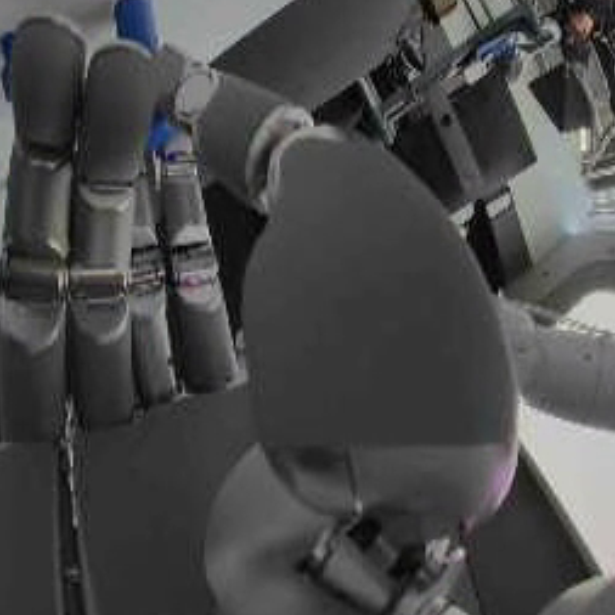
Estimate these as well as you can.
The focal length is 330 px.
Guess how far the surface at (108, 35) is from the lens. About 9.7 centimeters
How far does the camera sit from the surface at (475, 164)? About 97.8 centimeters
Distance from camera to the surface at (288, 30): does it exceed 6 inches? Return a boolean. True
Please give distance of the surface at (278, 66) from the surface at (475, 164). About 93.6 centimeters
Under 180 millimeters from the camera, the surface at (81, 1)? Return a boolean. True
